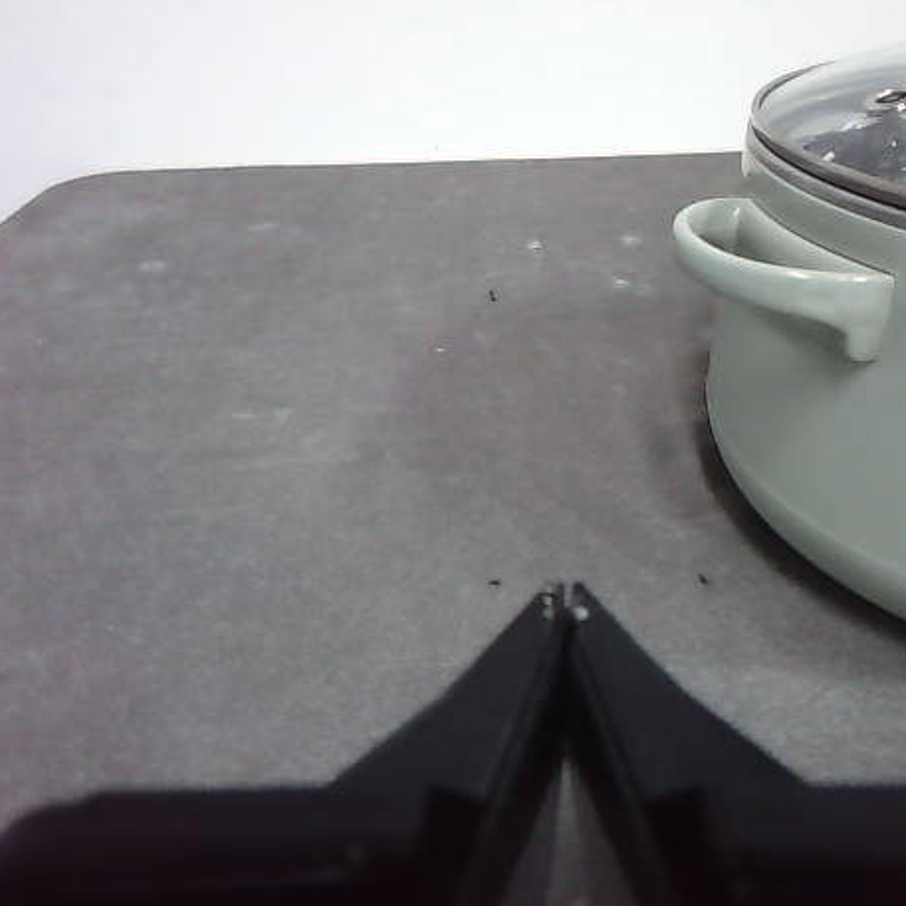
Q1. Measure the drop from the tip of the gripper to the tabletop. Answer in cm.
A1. 11.5 cm

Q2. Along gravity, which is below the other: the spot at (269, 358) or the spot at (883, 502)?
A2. the spot at (269, 358)

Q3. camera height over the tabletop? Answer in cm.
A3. 20.8 cm

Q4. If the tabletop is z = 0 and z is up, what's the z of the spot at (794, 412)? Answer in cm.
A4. 6.8 cm

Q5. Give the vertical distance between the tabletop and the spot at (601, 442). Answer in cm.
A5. 0.0 cm

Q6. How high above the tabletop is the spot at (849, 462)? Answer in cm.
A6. 6.3 cm

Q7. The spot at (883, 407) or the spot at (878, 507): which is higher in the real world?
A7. the spot at (883, 407)

